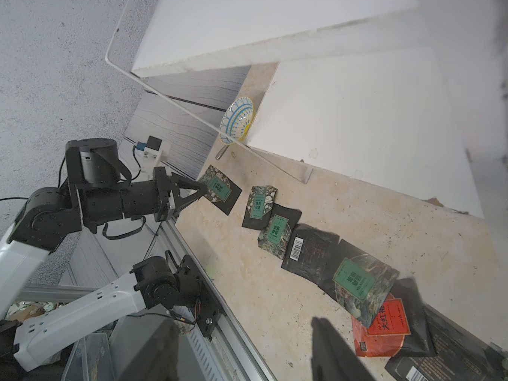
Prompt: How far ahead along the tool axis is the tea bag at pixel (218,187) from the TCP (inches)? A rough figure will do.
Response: 15 inches forward.

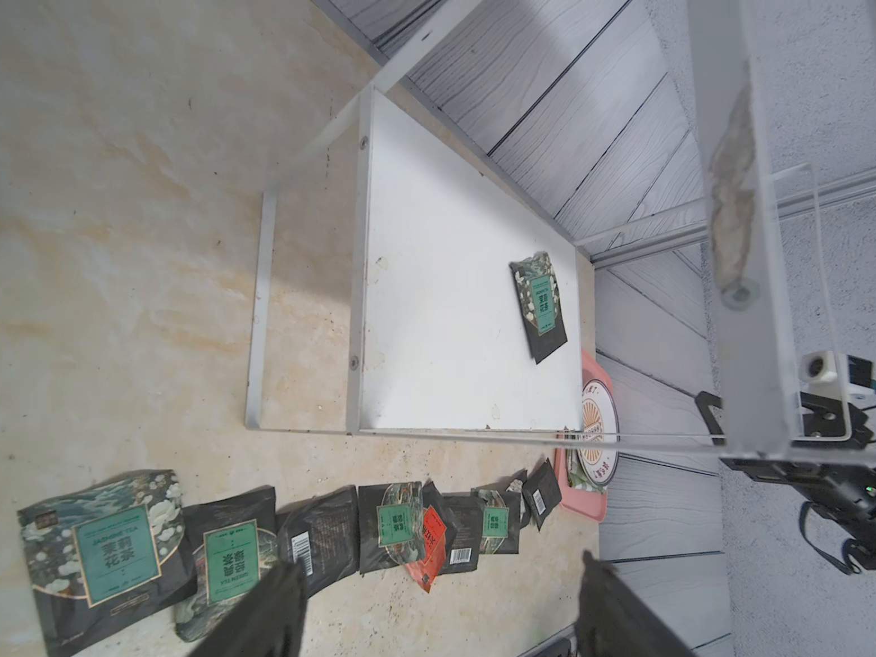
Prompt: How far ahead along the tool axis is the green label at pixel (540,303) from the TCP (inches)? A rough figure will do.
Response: 11 inches forward.

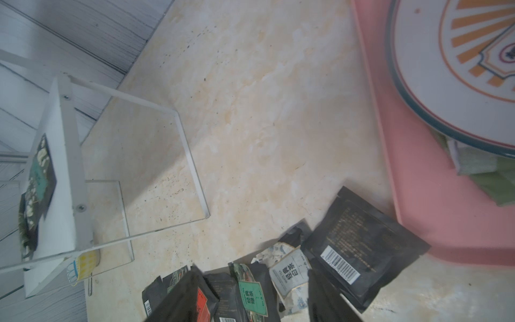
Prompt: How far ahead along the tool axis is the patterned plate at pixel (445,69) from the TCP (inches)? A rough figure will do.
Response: 4 inches forward.

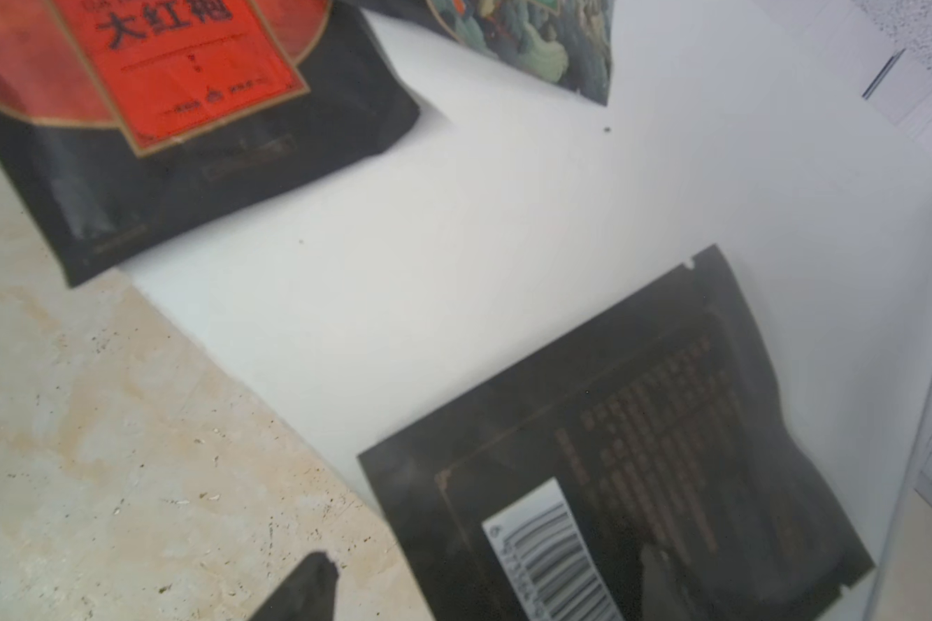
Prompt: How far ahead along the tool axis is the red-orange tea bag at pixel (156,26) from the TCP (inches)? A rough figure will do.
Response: 2 inches forward.

